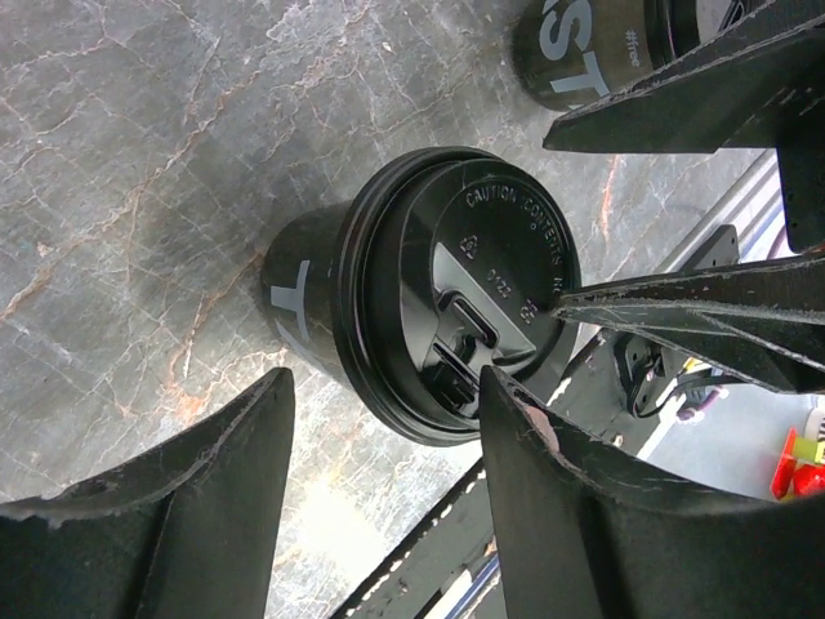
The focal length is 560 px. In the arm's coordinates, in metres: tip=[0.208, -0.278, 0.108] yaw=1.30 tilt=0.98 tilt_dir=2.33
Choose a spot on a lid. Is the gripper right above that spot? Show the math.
Lid: pixel (472, 258)
Going straight down, the gripper lands at: (384, 380)
Offset right in the picture ≈ 0.025 m
Offset up in the picture ≈ 0.032 m
Picture right, in the arm's axes = (cos(yaw), sin(yaw)) = (cos(1.30), sin(1.30)) = (0.267, 0.964)
Picture up, in the arm's axes = (-sin(yaw), cos(yaw)) = (-0.964, 0.267)
Move = offset right × picture right + offset up × picture up = 0.025 × (0.267, 0.964) + 0.032 × (-0.964, 0.267) = (-0.024, 0.033) m
Target = tip + move = (0.208, -0.278) + (-0.024, 0.033) = (0.184, -0.245) m
Length of the move = √((-0.024)² + 0.033²) = 0.041 m
Lined up (within 0.02 m)? 0.041 ≥ 0.02, so no
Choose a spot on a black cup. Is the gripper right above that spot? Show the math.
Black cup: pixel (418, 274)
Going straight down, the gripper lands at: (384, 380)
Offset right in the picture ≈ 0.005 m
Offset up in the picture ≈ 0.028 m
Picture right, in the arm's axes = (cos(yaw), sin(yaw)) = (cos(1.30), sin(1.30)) = (0.267, 0.964)
Picture up, in the arm's axes = (-sin(yaw), cos(yaw)) = (-0.964, 0.267)
Move = offset right × picture right + offset up × picture up = 0.005 × (0.267, 0.964) + 0.028 × (-0.964, 0.267) = (-0.026, 0.012) m
Target = tip + move = (0.208, -0.278) + (-0.026, 0.012) = (0.182, -0.266) m
Length of the move = √((-0.026)² + 0.012²) = 0.029 m
Lined up (within 0.02 m)? 0.029 ≥ 0.02, so no
